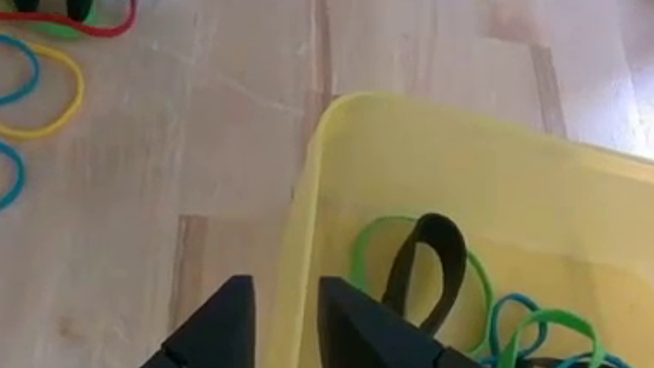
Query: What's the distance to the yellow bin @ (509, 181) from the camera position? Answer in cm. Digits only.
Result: 20.9
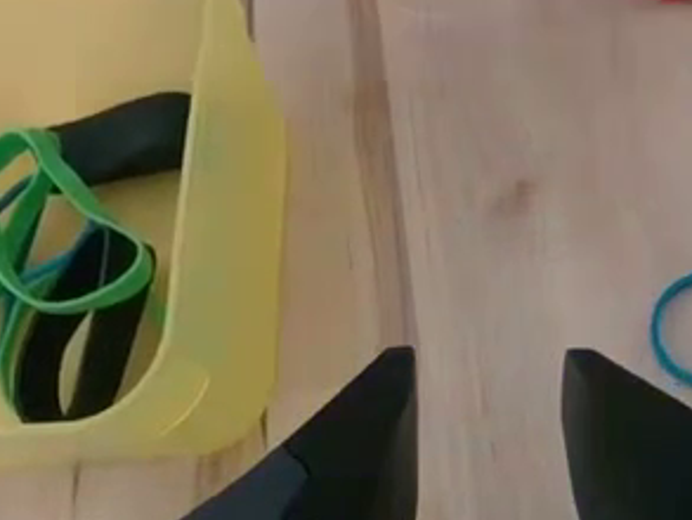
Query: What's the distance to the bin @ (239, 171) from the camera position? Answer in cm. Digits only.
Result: 19.3
